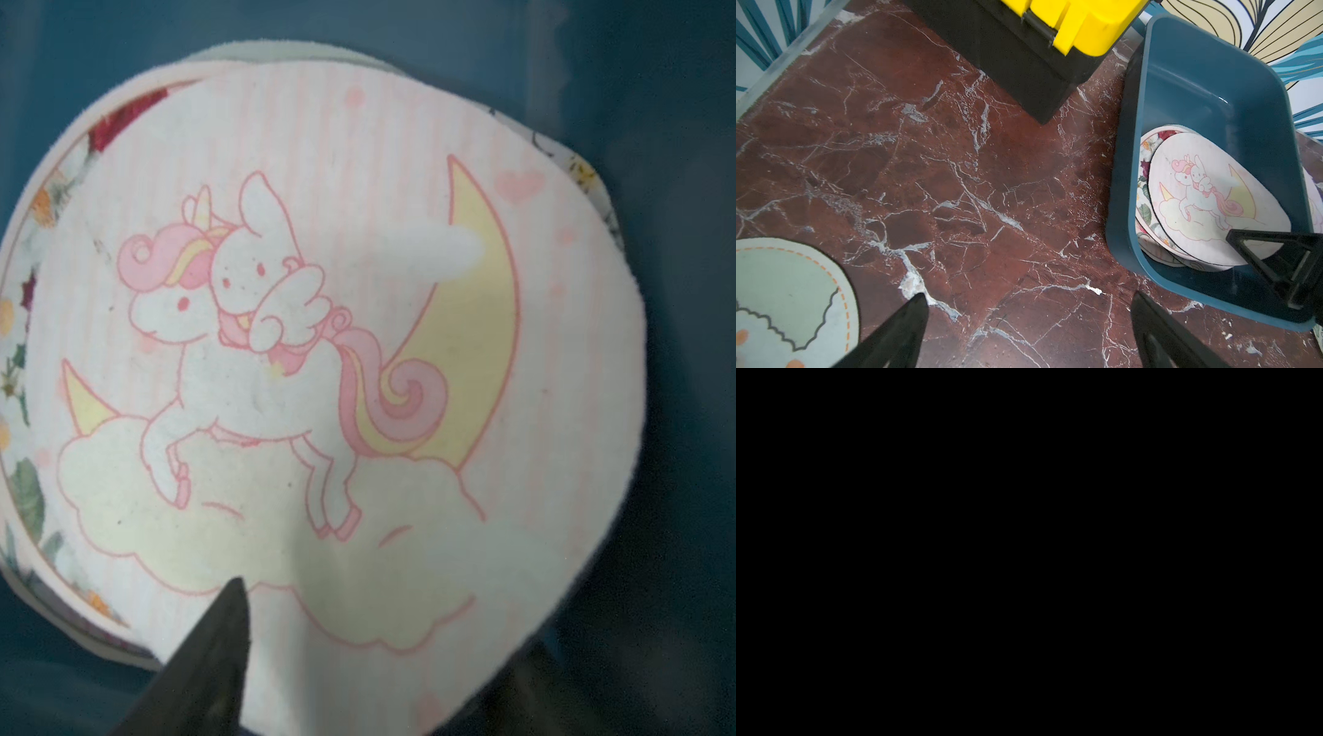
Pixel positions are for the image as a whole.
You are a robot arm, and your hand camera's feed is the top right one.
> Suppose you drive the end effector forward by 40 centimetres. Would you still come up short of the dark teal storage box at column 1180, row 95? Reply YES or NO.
NO.
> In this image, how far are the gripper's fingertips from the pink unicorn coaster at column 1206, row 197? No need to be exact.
0.31 metres.
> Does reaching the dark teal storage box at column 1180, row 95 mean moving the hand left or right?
Right.
